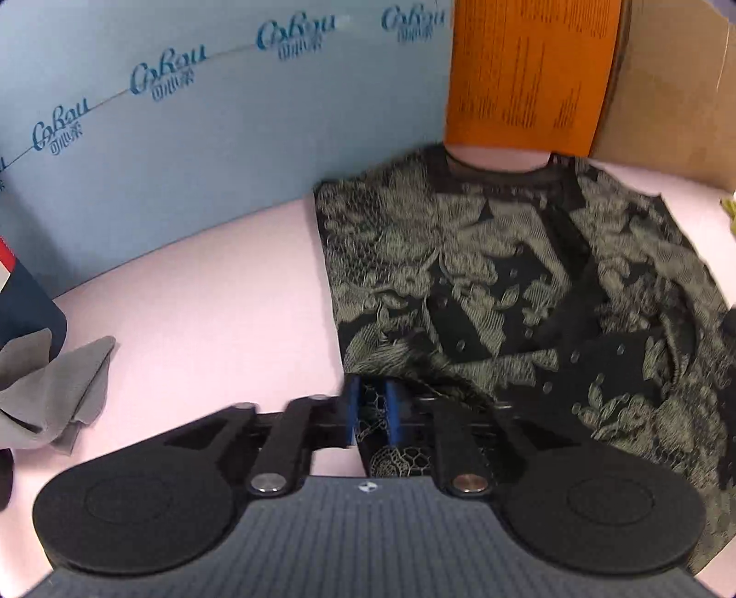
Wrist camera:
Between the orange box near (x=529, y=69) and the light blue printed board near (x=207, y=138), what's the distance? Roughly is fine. 11 in
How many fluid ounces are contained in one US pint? One US pint contains 16 US fluid ounces.
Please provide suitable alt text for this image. A black gripper reaches towards a dark patterned garment laid out in front of upright coloured panels.
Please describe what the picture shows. A gripper is positioned over a dark, lace-patterned garment spread on a pale surface, with a light blue printed panel, an orange printed panel and brown cardboard standing behind it and a grey cloth to the left.
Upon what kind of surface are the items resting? A pale pink tabletop
